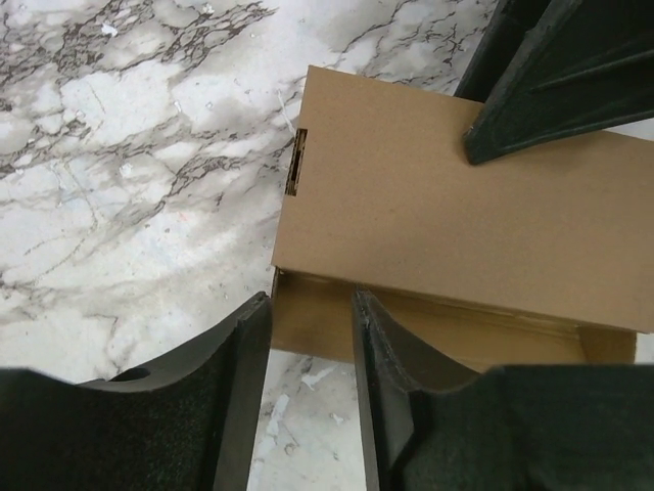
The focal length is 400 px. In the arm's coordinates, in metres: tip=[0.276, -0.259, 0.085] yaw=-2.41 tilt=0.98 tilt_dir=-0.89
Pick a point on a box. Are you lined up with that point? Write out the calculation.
Box: at (512, 260)
Where the gripper would land, going straight down: (306, 298)
Offset right in the image ≈ 0.090 m
Offset up in the image ≈ 0.017 m
Image right, in the arm's axes = (cos(yaw), sin(yaw)) = (cos(-2.41), sin(-2.41)) = (-0.744, -0.668)
Image up, in the arm's axes = (-sin(yaw), cos(yaw)) = (0.668, -0.744)
Move = offset right · image right + offset up · image up = 0.090 · (-0.744, -0.668) + 0.017 · (0.668, -0.744) = (-0.056, -0.073) m
Target = tip + move = (0.276, -0.259) + (-0.056, -0.073) = (0.220, -0.332) m
Distance to move = √((-0.056)² + (-0.073)²) = 0.092 m
Lined up (within 0.02 m)? 0.092 ≥ 0.02, so no
